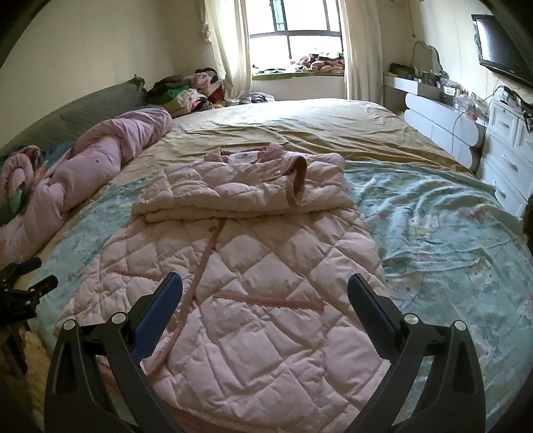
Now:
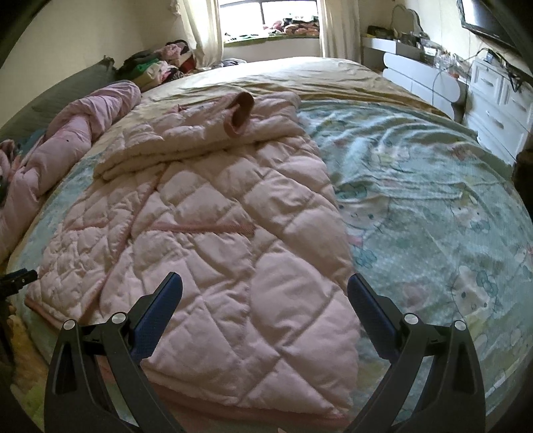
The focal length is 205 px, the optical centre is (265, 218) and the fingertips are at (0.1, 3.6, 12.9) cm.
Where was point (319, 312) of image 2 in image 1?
[376, 370]
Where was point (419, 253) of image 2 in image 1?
[442, 319]
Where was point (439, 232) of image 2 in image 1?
[458, 299]
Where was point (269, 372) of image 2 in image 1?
[340, 413]
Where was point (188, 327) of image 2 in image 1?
[276, 389]
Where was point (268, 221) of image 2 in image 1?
[336, 300]
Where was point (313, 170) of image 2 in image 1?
[368, 251]
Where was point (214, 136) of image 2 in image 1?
[276, 204]
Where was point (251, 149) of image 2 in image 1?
[307, 219]
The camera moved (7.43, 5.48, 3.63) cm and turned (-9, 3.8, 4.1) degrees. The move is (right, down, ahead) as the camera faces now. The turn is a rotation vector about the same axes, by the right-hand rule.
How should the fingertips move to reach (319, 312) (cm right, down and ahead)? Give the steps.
In image 1: (376, 370)
Lens distortion: too large to triangulate
Depth ≈ 13.8 cm
Right of the camera ≈ 4.1 cm
Down from the camera ≈ 7.1 cm
Offset = (right, down, depth) - fingertips = (4.1, 7.1, 13.8) - (0.1, 3.6, 12.9) = (4.0, 3.5, 0.9) cm
Between the fingers? no
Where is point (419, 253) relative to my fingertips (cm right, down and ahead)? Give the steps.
In image 1: (442, 319)
Lens distortion: too large to triangulate
Depth ≈ 17.9 cm
Right of the camera ≈ 17.4 cm
Down from the camera ≈ 4.0 cm
Offset = (right, down, depth) - fingertips = (17.4, 4.0, 17.9) - (0.1, 3.6, 12.9) = (17.3, 0.4, 5.0) cm
Between the fingers? no
